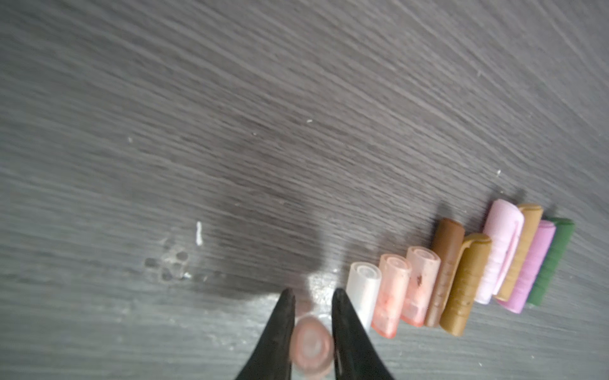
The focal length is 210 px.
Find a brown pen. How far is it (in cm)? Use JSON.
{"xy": [476, 242], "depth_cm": 11.9}
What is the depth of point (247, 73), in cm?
8.1
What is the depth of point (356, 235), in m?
0.108
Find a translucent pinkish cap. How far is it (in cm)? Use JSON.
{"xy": [422, 257], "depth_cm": 10.8}
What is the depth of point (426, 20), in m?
0.095
